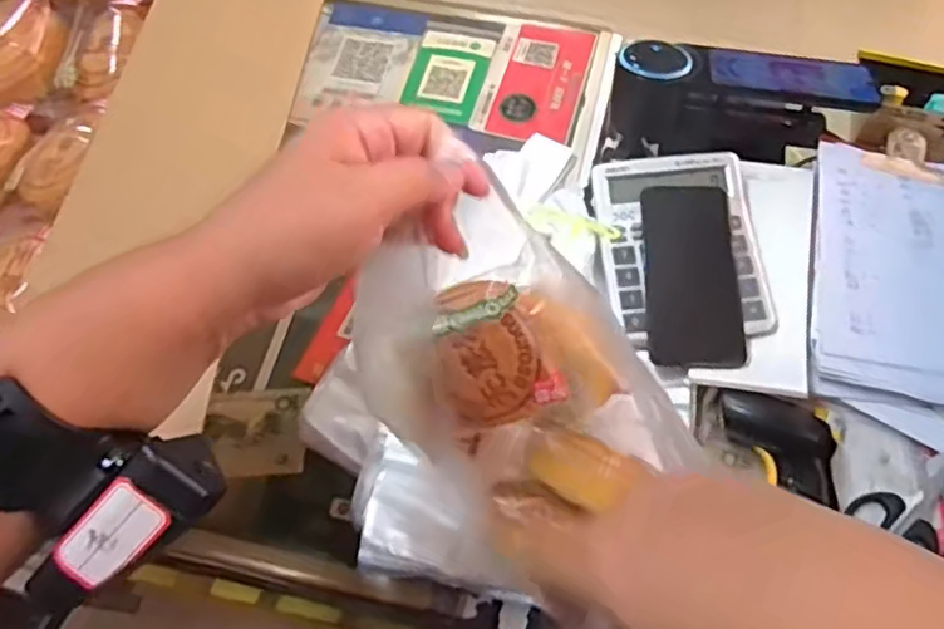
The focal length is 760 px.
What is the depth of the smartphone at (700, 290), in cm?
63.4
